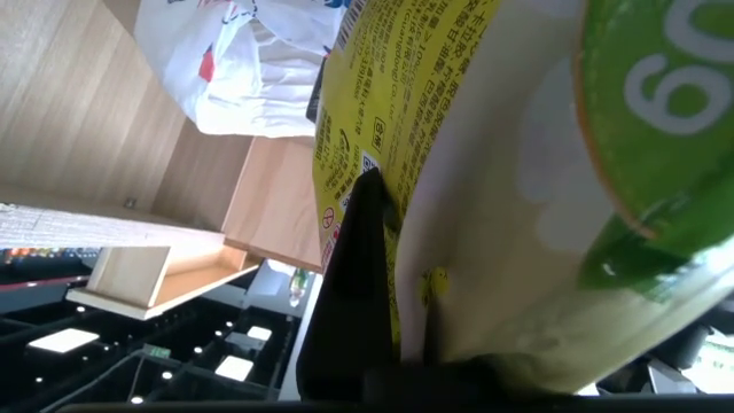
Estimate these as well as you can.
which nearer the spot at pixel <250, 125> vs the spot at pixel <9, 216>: The spot at pixel <9, 216>.
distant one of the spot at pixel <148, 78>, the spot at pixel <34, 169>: The spot at pixel <148, 78>.
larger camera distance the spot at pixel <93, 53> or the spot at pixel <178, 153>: The spot at pixel <178, 153>.
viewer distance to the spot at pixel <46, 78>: 381 mm.
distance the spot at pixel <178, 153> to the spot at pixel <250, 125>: 403 mm.
